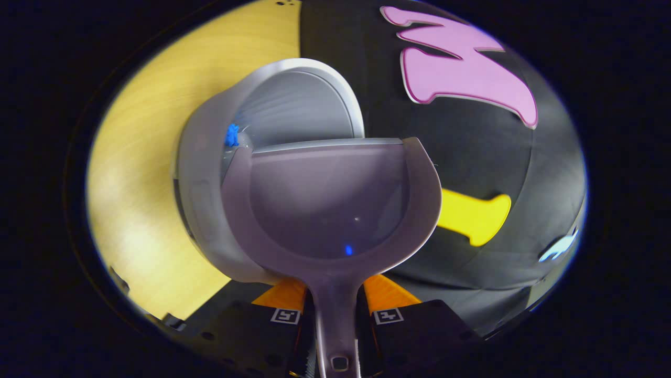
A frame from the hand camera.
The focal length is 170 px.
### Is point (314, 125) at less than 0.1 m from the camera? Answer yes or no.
no

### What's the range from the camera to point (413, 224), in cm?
Maybe 13.9 cm.

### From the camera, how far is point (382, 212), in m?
Depth: 0.156 m.

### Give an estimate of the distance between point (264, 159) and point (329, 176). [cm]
Estimated: 7.2 cm.

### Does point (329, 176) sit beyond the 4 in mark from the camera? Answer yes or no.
yes

